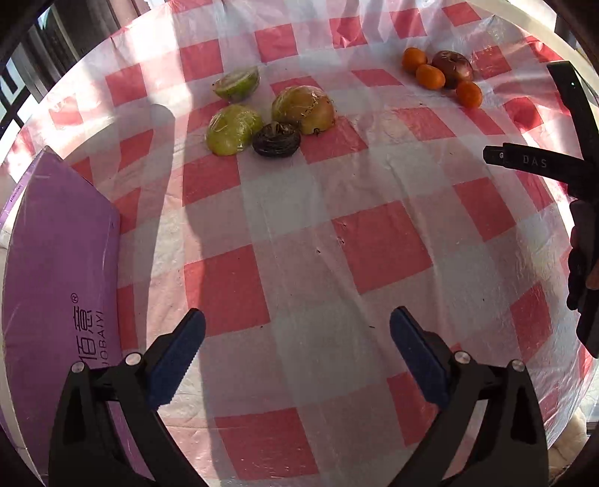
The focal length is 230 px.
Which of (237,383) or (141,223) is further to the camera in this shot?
(141,223)

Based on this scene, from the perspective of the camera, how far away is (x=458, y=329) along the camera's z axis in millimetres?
120

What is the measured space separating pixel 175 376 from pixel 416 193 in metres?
0.19

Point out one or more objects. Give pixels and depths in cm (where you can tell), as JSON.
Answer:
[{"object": "red-and-white checked plastic cloth", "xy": [318, 244], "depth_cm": 15.4}, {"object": "brown apple", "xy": [452, 68]}, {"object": "wrapped yellow-brown fruit", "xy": [304, 109], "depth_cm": 18.1}, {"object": "purple box", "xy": [56, 270]}, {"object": "dark wrinkled fruit", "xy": [276, 139], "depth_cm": 17.4}]

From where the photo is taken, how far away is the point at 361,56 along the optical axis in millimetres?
253

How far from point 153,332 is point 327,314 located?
0.13 metres

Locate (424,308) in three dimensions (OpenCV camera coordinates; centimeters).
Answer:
(8.1, 3.9, 12.9)

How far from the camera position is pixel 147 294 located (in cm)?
15.4

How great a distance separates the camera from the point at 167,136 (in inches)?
9.21

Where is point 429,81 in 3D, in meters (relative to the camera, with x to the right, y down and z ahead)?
(0.172, -0.217, 0.207)

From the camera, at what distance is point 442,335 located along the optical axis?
12.0cm

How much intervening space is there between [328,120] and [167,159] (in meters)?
0.18

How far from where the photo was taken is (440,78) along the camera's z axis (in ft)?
0.66

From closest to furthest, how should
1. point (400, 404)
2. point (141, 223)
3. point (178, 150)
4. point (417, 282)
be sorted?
point (400, 404)
point (417, 282)
point (141, 223)
point (178, 150)

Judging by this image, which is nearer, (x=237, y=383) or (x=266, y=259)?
(x=237, y=383)

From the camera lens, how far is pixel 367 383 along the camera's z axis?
0.12 meters

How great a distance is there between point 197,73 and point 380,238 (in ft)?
1.02

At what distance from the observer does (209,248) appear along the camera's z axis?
163mm
